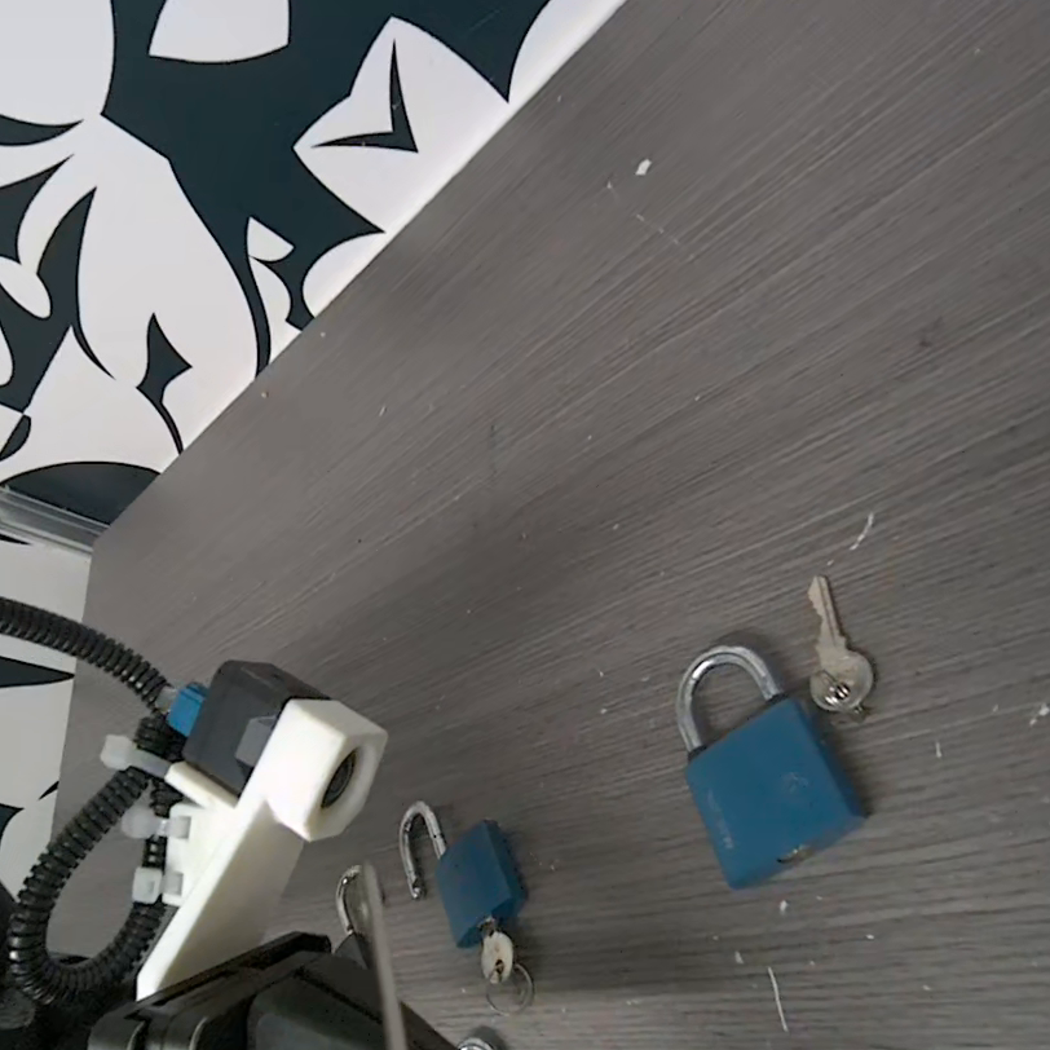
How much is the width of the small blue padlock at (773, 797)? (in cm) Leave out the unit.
4.3
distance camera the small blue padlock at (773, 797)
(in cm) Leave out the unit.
26.1
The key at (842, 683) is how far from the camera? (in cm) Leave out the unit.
26.6
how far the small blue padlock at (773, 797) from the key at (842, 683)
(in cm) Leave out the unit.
4.0
